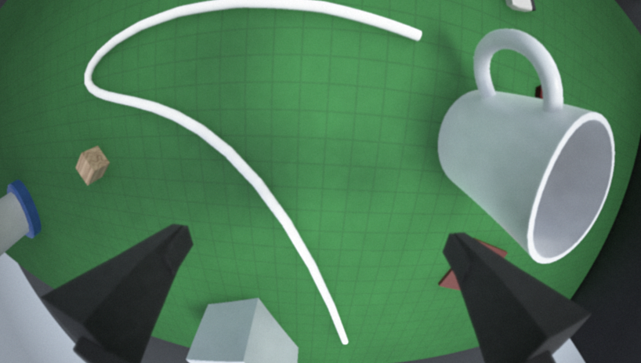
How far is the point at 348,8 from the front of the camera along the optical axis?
11.5 centimetres

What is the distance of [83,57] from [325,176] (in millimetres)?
229

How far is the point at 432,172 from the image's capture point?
0.16 m

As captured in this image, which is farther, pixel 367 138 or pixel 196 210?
pixel 196 210

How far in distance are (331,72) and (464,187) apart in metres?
0.10

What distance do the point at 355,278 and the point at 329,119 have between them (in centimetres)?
13.2

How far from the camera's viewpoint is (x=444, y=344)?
254 millimetres

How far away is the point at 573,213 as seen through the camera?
87 millimetres

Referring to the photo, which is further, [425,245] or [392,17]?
[425,245]

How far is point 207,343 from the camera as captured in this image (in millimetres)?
165

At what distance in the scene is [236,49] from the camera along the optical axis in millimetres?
129

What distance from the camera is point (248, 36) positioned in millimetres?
126

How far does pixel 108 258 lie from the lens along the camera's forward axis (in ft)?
0.65

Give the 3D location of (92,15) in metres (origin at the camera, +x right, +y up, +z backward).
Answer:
(-0.185, 0.136, -0.106)

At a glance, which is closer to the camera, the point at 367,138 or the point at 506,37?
the point at 506,37

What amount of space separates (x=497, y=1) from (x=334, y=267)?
242 mm

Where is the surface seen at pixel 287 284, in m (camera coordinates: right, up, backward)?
(-0.029, -0.089, -0.199)
